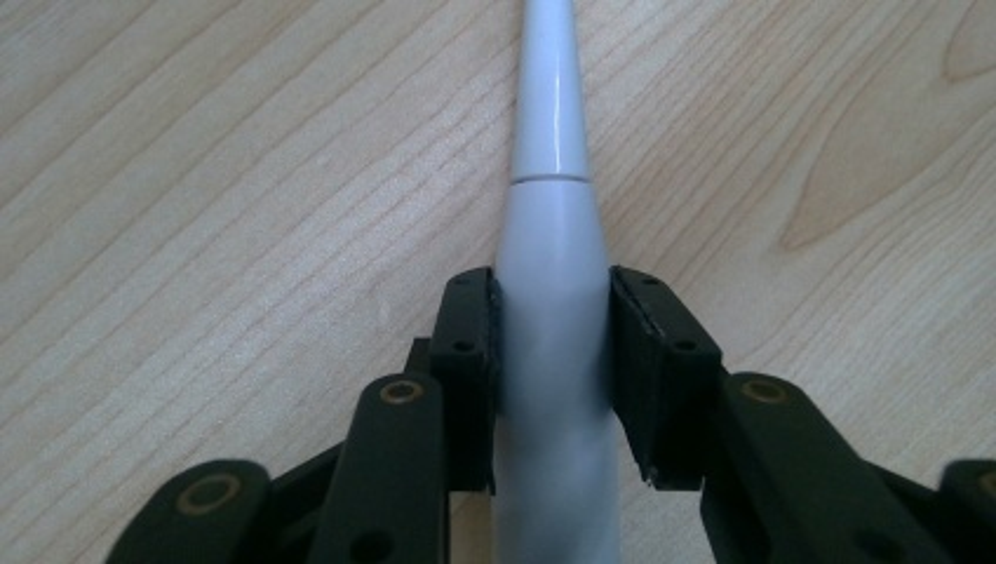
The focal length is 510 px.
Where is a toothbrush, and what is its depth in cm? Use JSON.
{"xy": [555, 506], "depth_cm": 8.3}
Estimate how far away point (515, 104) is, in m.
0.111
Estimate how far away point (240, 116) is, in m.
0.108
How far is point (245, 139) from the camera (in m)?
0.108
